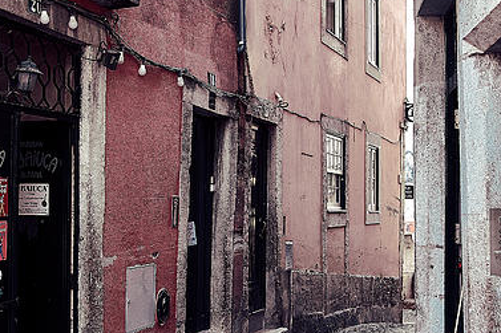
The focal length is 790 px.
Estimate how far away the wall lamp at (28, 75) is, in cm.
503.5
